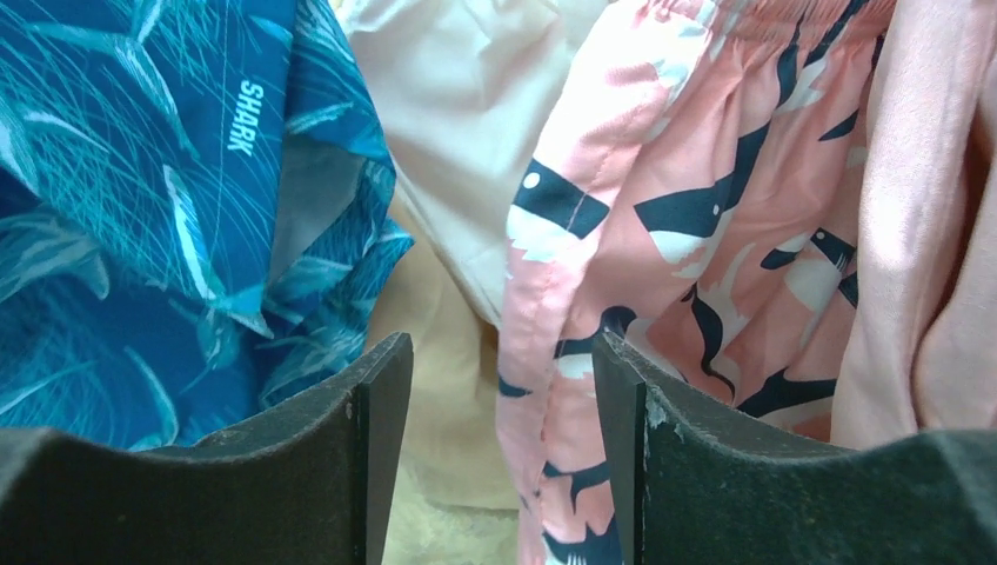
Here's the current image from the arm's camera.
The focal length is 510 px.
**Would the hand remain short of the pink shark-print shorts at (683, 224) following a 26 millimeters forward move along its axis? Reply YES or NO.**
YES

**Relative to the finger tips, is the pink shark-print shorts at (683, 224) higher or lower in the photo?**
higher

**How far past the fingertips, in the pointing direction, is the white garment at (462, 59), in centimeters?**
17.1 centimeters

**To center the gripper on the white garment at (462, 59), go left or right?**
left

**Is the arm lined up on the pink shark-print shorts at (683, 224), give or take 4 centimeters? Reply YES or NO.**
NO

